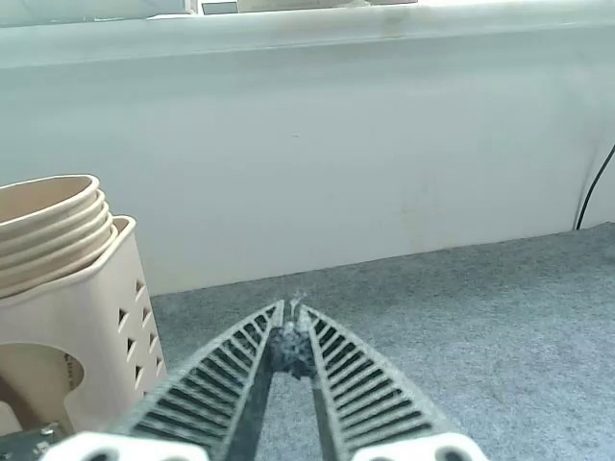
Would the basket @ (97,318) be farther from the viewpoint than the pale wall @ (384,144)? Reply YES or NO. NO
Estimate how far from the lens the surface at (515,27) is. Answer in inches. 17.0 inches
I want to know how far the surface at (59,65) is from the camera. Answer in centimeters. 37.6 centimeters
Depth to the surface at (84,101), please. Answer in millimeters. 393 millimeters
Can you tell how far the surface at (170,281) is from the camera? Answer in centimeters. 47.5 centimeters
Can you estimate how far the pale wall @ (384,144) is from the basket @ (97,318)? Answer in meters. 0.350 meters
